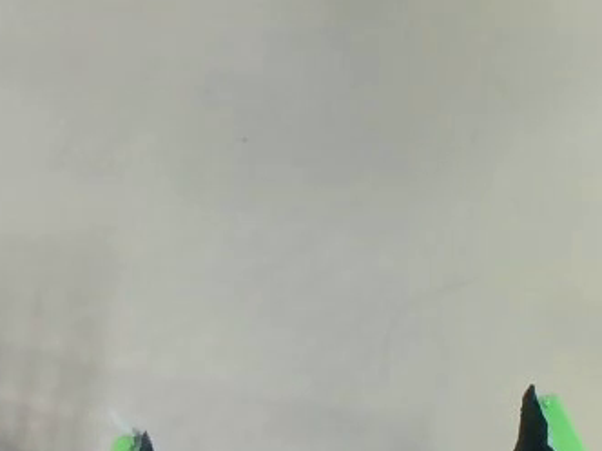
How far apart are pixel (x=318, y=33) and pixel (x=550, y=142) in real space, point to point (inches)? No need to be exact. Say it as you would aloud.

four inches

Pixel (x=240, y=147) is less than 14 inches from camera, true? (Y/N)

Y

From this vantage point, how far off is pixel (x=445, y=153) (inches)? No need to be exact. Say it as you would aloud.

eleven inches

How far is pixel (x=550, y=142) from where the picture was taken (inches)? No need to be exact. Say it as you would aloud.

eleven inches

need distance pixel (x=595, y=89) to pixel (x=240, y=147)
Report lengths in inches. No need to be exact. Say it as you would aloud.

six inches

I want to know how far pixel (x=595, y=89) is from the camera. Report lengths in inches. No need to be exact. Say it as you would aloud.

eleven inches

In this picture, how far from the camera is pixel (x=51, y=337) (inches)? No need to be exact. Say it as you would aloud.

eleven inches

